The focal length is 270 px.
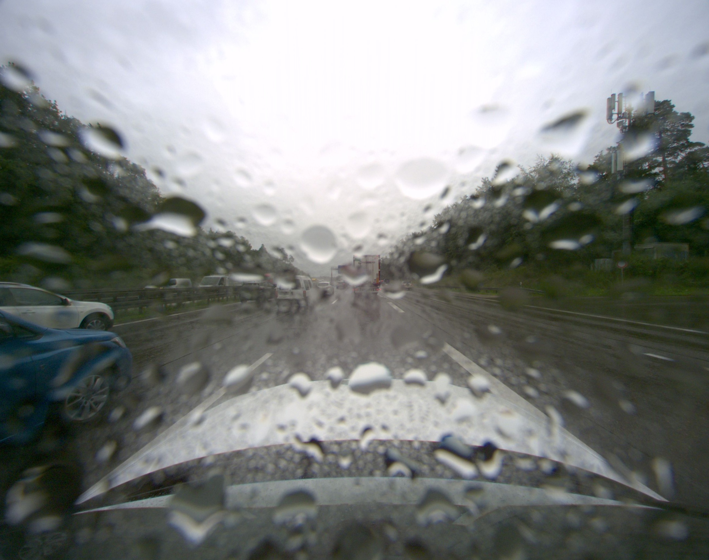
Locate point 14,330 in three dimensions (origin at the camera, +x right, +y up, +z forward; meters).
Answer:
(-2.96, -0.44, 2.28)

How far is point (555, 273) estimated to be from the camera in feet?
84.0

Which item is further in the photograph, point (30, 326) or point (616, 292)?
point (616, 292)

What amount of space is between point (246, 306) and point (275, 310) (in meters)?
4.80

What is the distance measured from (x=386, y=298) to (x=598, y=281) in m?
18.2

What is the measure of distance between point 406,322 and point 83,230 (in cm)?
5033

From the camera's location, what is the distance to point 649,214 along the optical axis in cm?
3049

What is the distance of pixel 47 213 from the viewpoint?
3535 cm

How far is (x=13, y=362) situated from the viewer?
7.41 feet

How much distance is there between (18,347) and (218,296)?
60.1 ft

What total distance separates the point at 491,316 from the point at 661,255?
27.8 meters

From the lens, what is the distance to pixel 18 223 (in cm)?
3335

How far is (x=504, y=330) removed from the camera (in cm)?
780

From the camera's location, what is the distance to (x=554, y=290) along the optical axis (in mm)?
23579

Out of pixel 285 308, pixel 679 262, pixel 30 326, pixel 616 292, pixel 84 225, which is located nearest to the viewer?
pixel 30 326

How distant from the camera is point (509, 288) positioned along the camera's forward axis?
26441mm

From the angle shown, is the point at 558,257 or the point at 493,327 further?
the point at 558,257

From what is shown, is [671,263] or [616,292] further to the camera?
[671,263]

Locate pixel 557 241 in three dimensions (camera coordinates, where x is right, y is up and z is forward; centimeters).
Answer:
(1869, 344, 2500)

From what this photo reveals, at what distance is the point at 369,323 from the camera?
25415 mm

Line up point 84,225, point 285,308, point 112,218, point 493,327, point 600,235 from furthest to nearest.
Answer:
point 112,218 → point 84,225 → point 600,235 → point 285,308 → point 493,327

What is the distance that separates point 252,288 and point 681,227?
140 ft

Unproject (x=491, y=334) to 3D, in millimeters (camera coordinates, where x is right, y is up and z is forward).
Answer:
(3598, -1513, 7220)
